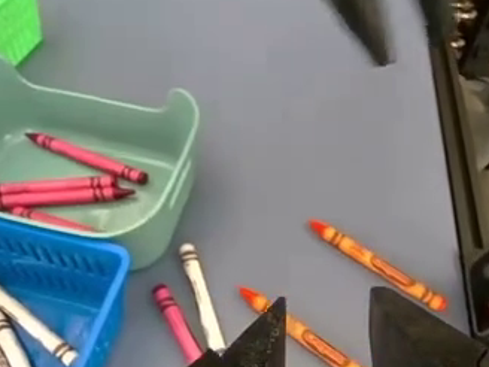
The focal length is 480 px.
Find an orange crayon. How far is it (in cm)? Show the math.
Position in the image: (348, 245)
Endpoints: (309, 222), (444, 307)
Size in pixels = sqrt((444 - 309)^2 + (307 - 222)^2) = 160 px
Physical size: about 9.1 cm
Distance = focal length * physical size / size in pixels = 480 * 9.1 / 160 = 27.3 cm
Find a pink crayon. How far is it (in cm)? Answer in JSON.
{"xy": [46, 140], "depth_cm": 31.2}
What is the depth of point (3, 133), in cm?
31.5
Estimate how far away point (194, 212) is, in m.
0.30
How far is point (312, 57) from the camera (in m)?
0.38
